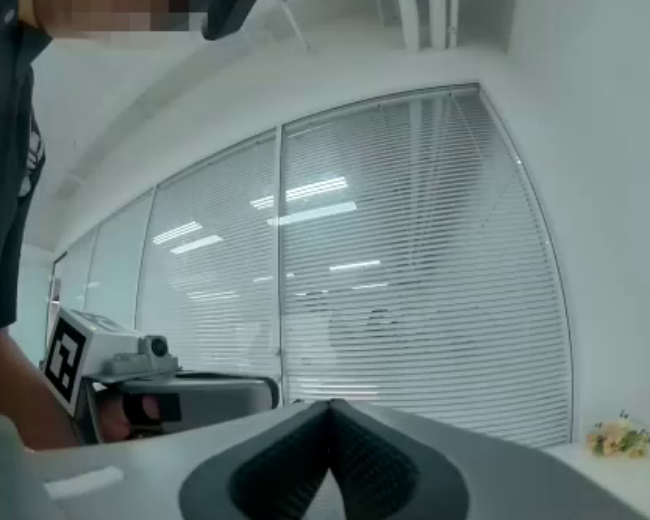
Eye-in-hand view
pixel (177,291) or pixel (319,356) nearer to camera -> pixel (319,356)
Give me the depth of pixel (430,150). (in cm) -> 98
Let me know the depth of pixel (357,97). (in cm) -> 117
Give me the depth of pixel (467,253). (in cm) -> 81
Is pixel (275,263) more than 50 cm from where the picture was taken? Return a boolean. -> True
